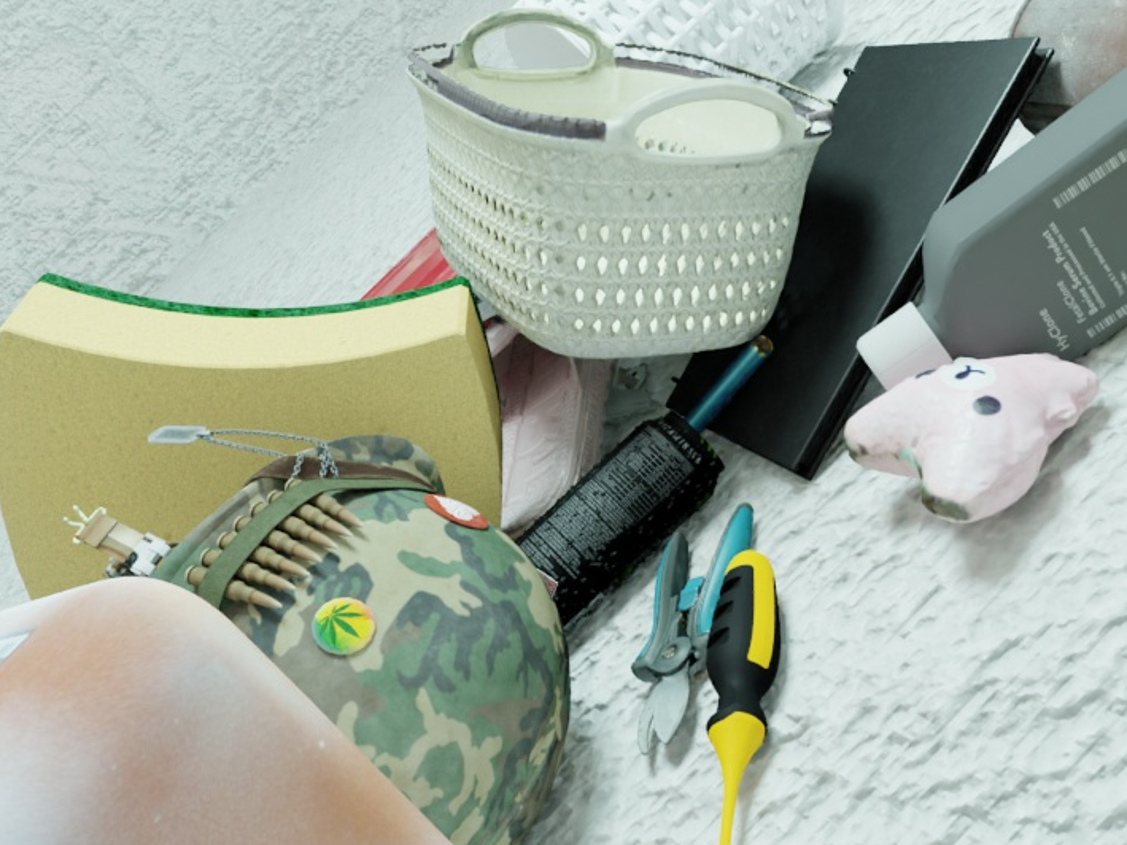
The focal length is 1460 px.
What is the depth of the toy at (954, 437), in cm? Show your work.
Endpoints: (845, 425), (1075, 425)
True span ~ 9.5 cm
Apparent span = 1075 - 845 = 230 px
Distance from the camera = focal length * true span / apparent span = 1460 * 9.5 / 230 = 60.3 cm
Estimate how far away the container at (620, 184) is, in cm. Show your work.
Endpoints: (423, 125), (828, 125)
True span ~ 21.6 cm
Apparent span = 828 - 423 = 405 px
Distance from the camera = focal length * true span / apparent span = 1460 * 21.6 / 405 = 77.9 cm
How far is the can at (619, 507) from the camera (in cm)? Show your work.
Endpoints: (548, 580), (703, 437)
True span ~ 10.7 cm
Apparent span = sqrt((703 - 548)**2 + (580 - 437)**2) = 211 px
Distance from the camera = focal length * true span / apparent span = 1460 * 10.7 / 211 = 74.0 cm
